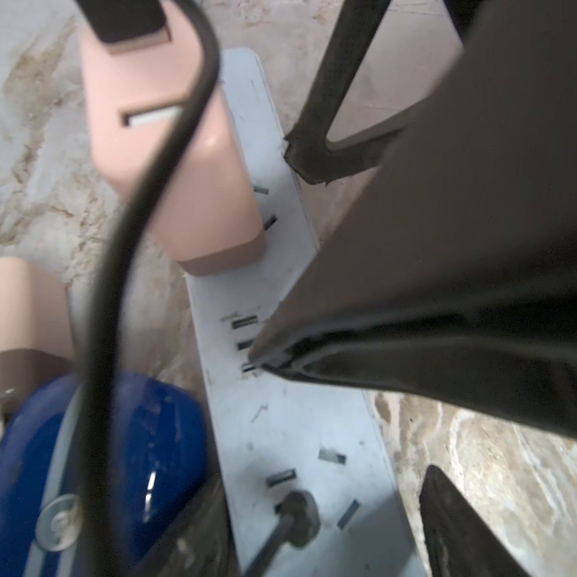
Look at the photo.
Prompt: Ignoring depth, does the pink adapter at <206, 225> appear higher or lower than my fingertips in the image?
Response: higher

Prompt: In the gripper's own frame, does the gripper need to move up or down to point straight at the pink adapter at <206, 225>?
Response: up

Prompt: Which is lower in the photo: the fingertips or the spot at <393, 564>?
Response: the spot at <393, 564>

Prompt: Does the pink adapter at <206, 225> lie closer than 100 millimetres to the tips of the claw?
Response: yes

